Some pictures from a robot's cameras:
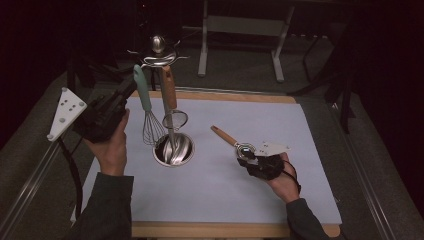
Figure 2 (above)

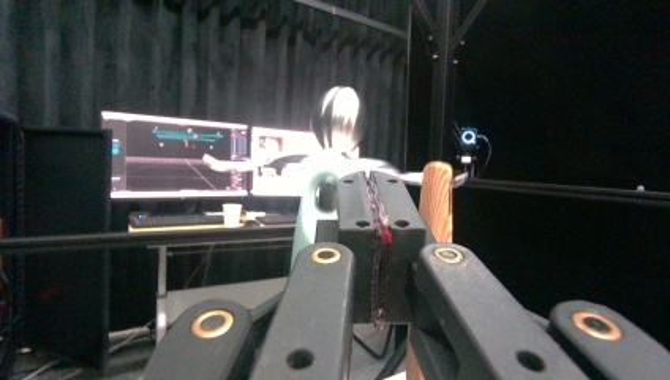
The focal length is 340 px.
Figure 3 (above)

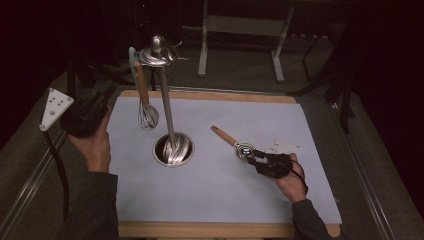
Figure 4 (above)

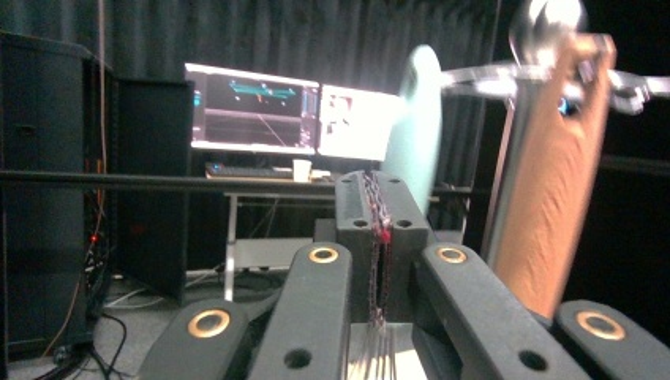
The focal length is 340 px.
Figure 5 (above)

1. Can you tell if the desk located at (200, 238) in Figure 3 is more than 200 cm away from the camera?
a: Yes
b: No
b
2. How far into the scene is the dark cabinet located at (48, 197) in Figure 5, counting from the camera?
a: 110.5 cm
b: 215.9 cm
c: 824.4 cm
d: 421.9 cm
a
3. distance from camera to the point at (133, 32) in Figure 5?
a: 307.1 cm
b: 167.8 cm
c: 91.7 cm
b
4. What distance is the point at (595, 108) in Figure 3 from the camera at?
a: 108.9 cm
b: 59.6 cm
a
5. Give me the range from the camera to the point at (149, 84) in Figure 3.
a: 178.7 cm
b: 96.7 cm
a
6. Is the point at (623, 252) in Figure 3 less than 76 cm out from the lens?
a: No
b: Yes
a
